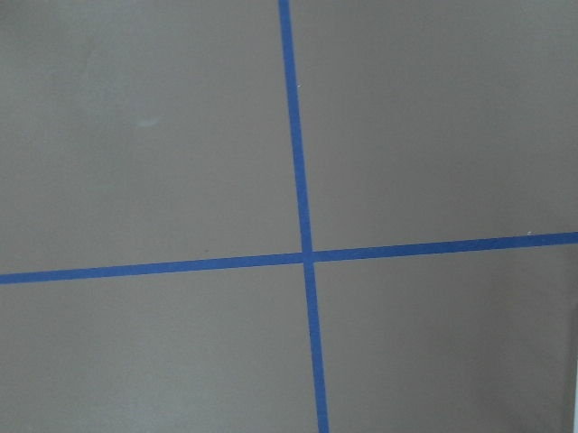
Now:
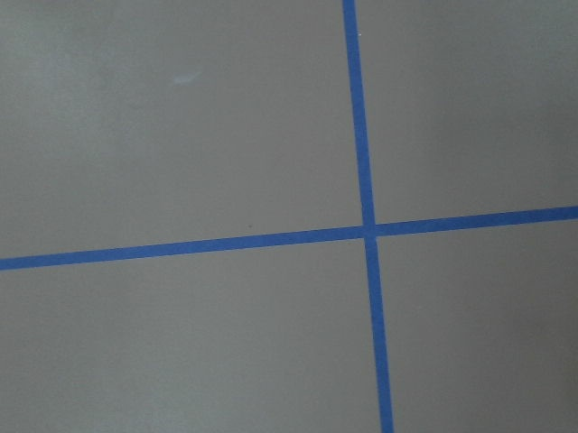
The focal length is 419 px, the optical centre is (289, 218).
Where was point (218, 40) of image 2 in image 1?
[177, 88]
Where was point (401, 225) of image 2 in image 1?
[334, 252]
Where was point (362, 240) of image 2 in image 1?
[302, 264]
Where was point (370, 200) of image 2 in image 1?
[308, 231]
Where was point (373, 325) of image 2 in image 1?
[310, 337]
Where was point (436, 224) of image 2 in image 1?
[364, 252]
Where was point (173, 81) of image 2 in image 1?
[139, 124]
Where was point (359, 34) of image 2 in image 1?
[300, 85]
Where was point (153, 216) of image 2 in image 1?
[124, 241]
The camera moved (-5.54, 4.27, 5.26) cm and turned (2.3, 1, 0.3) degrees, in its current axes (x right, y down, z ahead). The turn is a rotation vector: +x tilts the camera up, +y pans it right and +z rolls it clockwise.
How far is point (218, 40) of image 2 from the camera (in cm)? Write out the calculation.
In image 1: (177, 88)
Lens distortion: small
Corrected for the turn = (177, 88) rotated by (-2.3, -1, -0.3) degrees = (170, 106)
Disparity in y = 106 - 40 = 66 px
Pixels from centre = 106 - 218 = -112 px
Depth = (focal length * move down - pixels from centre * move ahead) / disparity = (419 * 4.27 - (-112) * 5.26) / 66 = (1789.13 - (-589.12)) / 66 = 2378.25 / 66 = 36.0 cm
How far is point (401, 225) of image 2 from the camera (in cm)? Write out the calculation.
In image 1: (334, 252)
Lens distortion: small
Corrected for the turn = (334, 252) rotated by (-2.3, -1, -0.3) degrees = (327, 269)
Disparity in x = 327 - 401 = -74 px
Pixels from centre = 327 - 289 = 38 px
Depth = (focal length * move right - pixels from centre * move ahead) / disparity = (419 * (-5.54) - 38 * 5.26) / (-74) = (-2321.26 - 199.88) / (-74) = -2521.14 / (-74) = 34.1 cm
